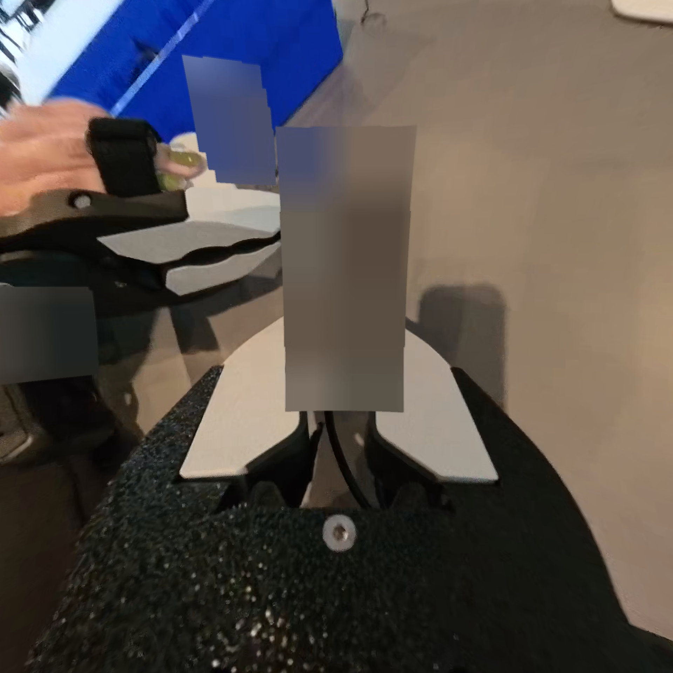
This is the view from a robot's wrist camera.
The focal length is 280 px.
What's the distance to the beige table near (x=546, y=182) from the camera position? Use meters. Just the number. 0.175
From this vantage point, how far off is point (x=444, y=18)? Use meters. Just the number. 0.252
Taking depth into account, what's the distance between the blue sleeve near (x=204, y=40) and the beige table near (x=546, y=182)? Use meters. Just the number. 0.265
